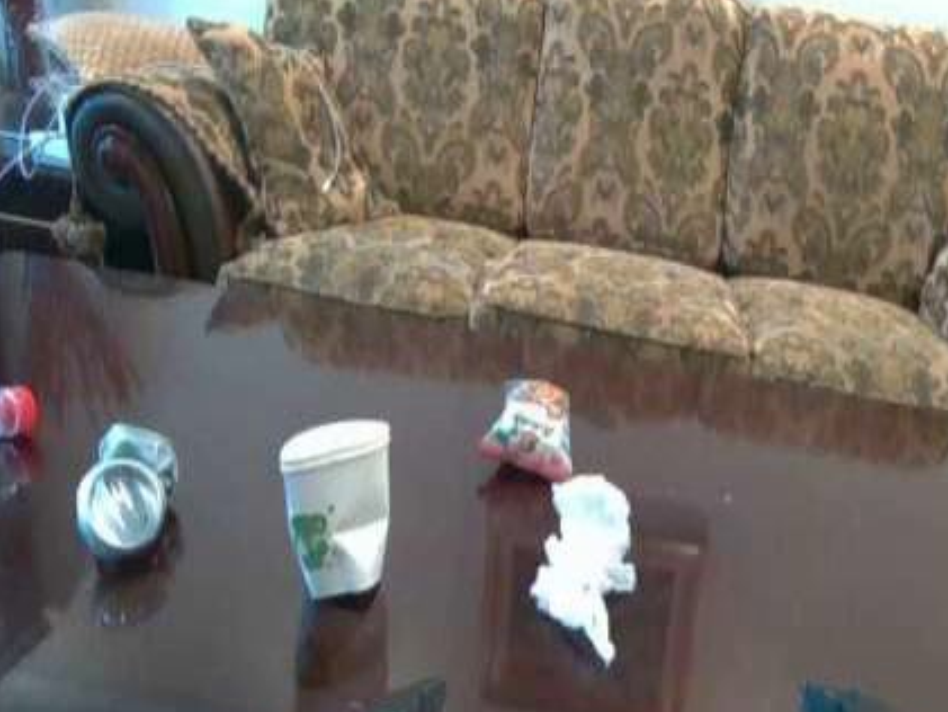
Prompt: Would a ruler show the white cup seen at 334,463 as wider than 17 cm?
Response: no

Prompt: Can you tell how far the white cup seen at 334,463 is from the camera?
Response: 475 mm

